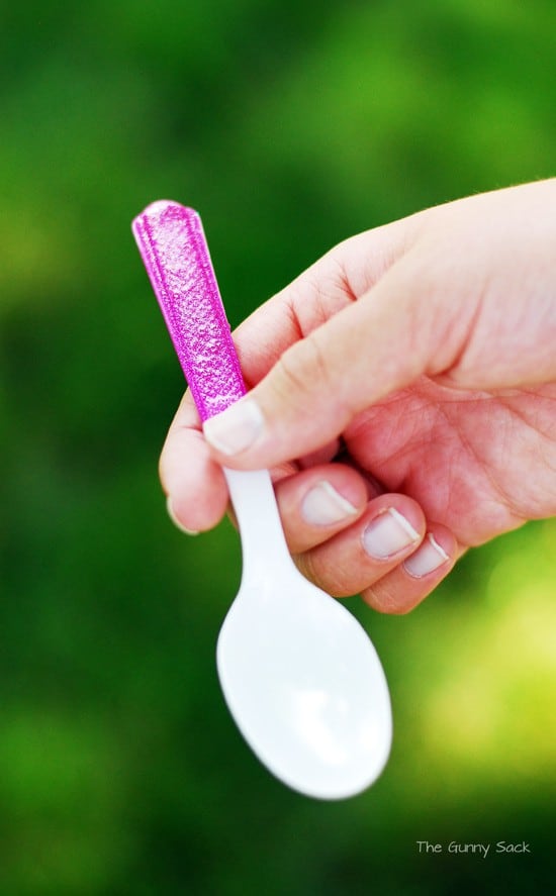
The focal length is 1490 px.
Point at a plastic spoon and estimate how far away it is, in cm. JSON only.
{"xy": [274, 605], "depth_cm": 34.2}
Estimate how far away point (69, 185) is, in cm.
50.9
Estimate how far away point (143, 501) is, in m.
0.48
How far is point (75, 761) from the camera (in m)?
0.46
